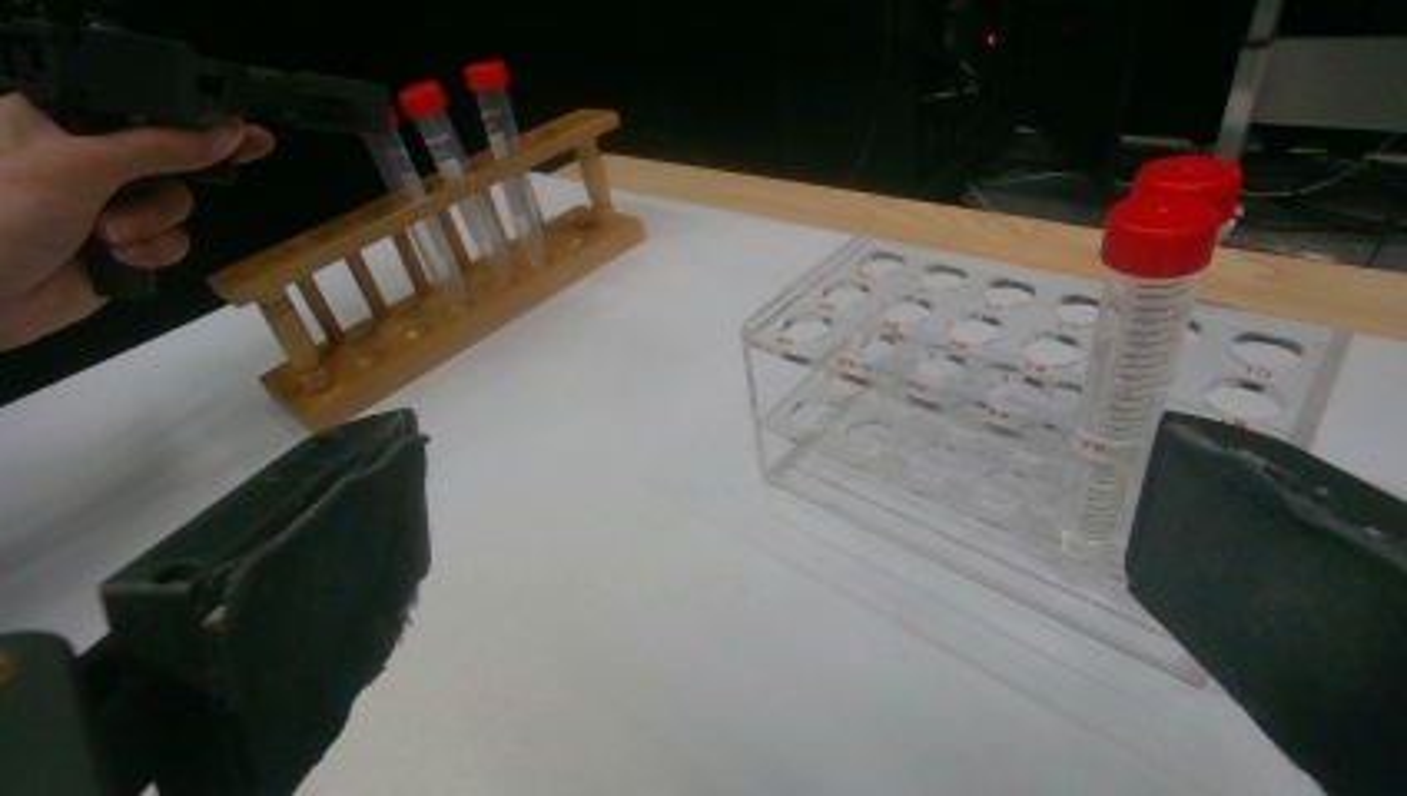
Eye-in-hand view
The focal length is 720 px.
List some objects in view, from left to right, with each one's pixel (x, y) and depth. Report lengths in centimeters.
1. wooden test tube rack: [326, 376], 37.4 cm
2. clear acrylic tube rack: [927, 399], 20.8 cm

